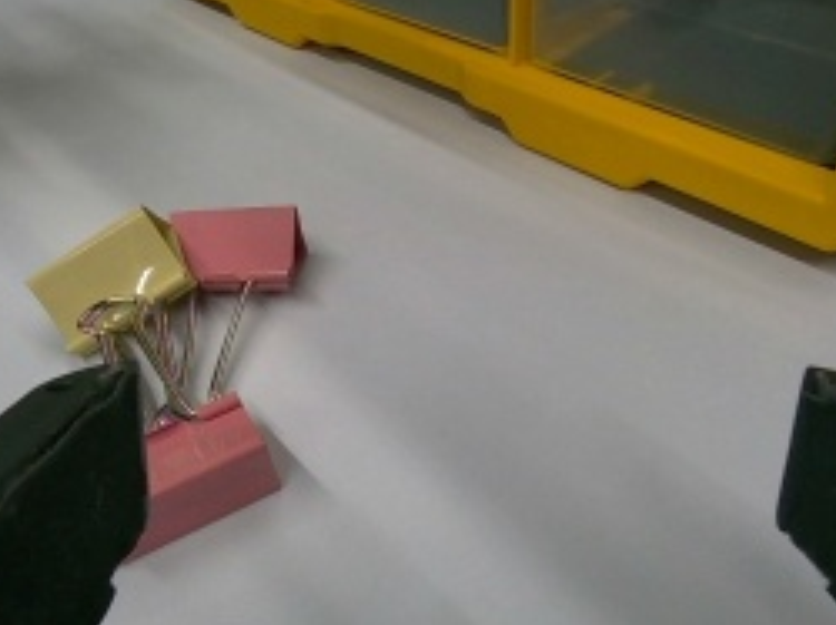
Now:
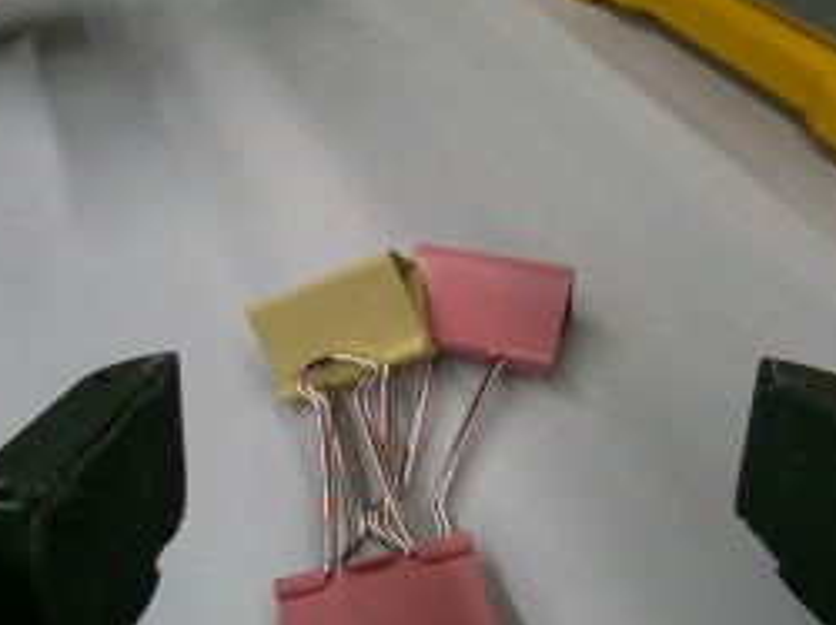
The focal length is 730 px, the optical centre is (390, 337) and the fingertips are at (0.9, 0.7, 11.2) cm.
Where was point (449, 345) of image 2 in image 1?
[207, 280]
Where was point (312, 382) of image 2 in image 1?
[93, 325]
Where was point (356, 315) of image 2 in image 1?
[121, 266]
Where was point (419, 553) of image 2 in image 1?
[198, 414]
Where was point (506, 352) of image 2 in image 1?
[252, 274]
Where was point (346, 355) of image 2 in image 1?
[119, 298]
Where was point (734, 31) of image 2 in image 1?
[400, 45]
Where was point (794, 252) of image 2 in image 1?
[468, 182]
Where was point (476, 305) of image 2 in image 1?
[224, 246]
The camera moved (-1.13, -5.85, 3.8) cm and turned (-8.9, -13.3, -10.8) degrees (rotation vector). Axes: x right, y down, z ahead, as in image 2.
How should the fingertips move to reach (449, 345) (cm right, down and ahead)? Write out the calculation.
Match in image 1: (207, 280)
Lens distortion: small
With the camera's turn undone = (207, 280) rotated by (8.9, 13.3, 10.8) degrees = (401, 149)
Disparity in y = 149 - 345 = -196 px
Pixels from centre = 149 - 337 = -188 px
Depth = (focal length · move down - pixels from centre · move ahead) / disparity = (730 · (-5.85) - (-188) · 3.8) / (-196) = (-4270.5 - (-714.4)) / (-196) = -3556.1 / (-196) = 18.1 cm
Right of the camera = (x - centre x) · depth / focal length = (449 - 390) · 18.1 / 730 = 1.5 cm
Down from the camera = (y - centre y) · depth / focal length = (345 - 337) · 18.1 / 730 = 0.2 cm
Offset = (right, down, depth) - fingertips = (1.5, 0.2, 18.1) - (0.9, 0.7, 11.2) = (0.6, -0.5, 6.9) cm
Between the fingers? no
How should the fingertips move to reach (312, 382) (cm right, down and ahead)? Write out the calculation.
Match in image 1: (93, 325)
Lens distortion: small
With the camera's turn undone = (93, 325) rotated by (8.9, 13.3, 10.8) degrees = (290, 177)
Disparity in y = 177 - 382 = -205 px
Pixels from centre = 177 - 337 = -160 px
Depth = (focal length · move down - pixels from centre · move ahead) / disparity = (730 · (-5.85) - (-160) · 3.8) / (-205) = (-4270.5 - (-608)) / (-205) = -3662.5 / (-205) = 17.9 cm
Right of the camera = (x - centre x) · depth / focal length = (312 - 390) · 17.9 / 730 = -1.9 cm
Down from the camera = (y - centre y) · depth / focal length = (382 - 337) · 17.9 / 730 = 1.1 cm
Offset = (right, down, depth) - fingertips = (-1.9, 1.1, 17.9) - (0.9, 0.7, 11.2) = (-2.8, 0.4, 6.7) cm
Between the fingers? no
